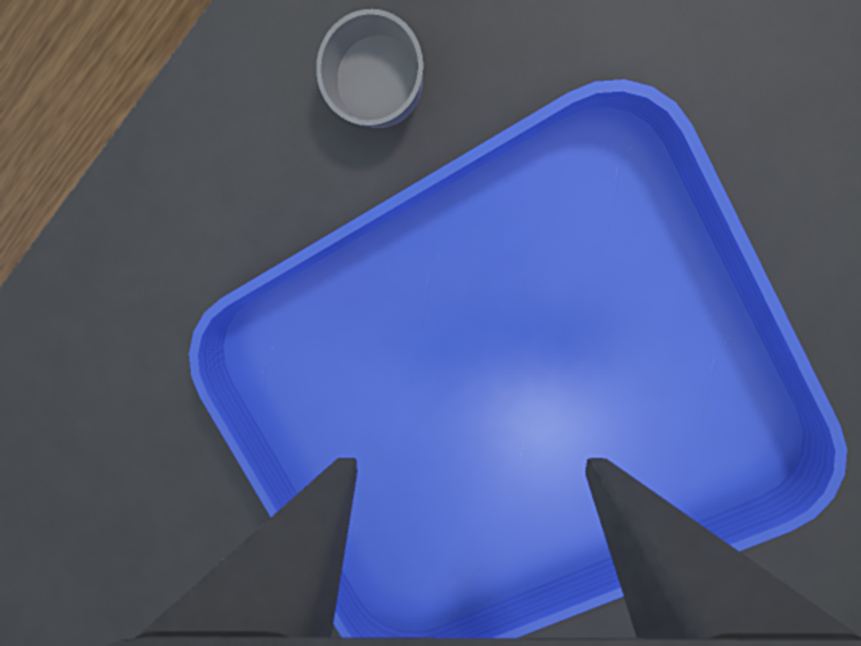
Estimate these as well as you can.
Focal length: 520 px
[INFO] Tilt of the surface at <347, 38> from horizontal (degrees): 80
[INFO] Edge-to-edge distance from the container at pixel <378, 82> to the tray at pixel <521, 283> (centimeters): 2.5
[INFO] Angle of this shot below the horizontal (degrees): 79
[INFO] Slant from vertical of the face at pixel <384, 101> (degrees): 90
